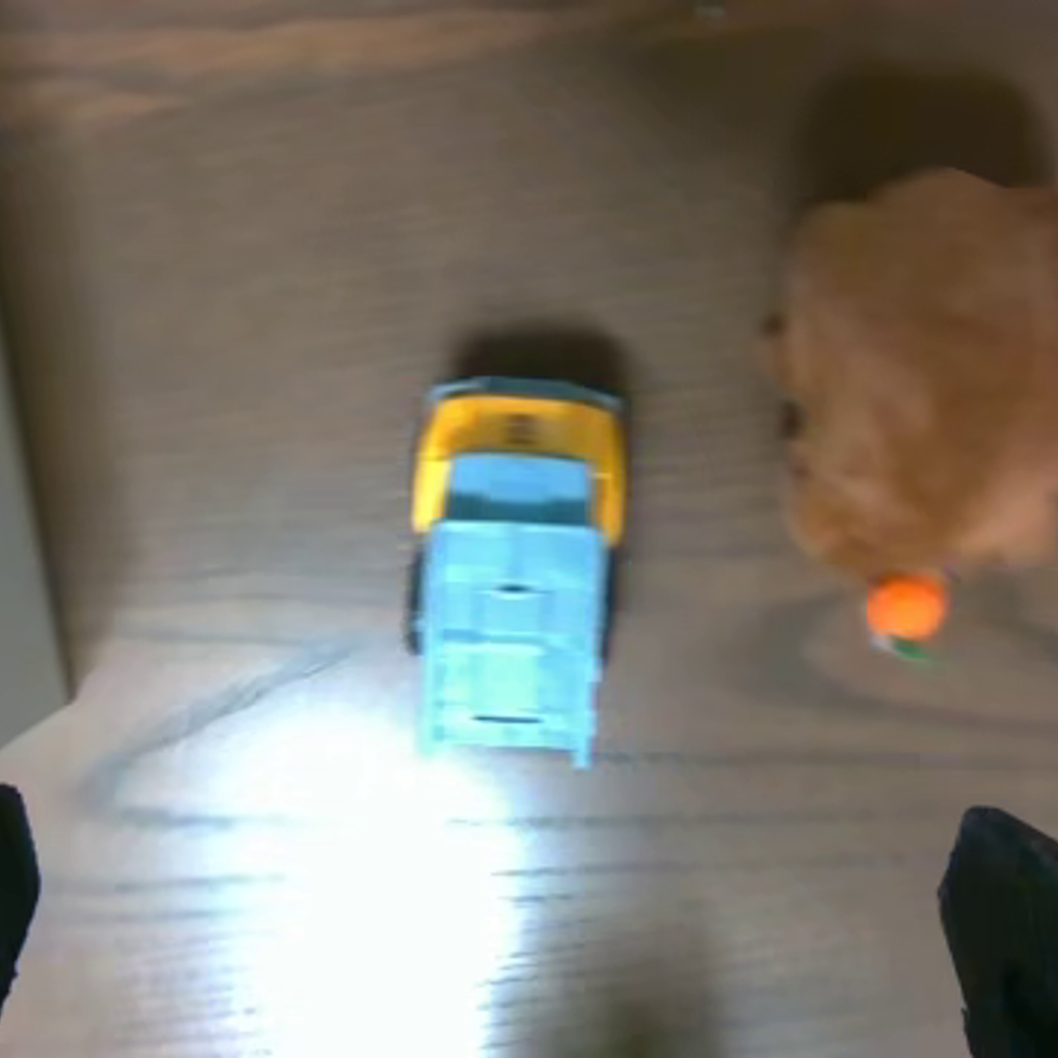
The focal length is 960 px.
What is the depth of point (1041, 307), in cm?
21.6
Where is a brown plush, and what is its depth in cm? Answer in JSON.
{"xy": [956, 327], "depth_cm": 22.1}
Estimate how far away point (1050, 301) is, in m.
0.22
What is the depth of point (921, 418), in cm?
22.9
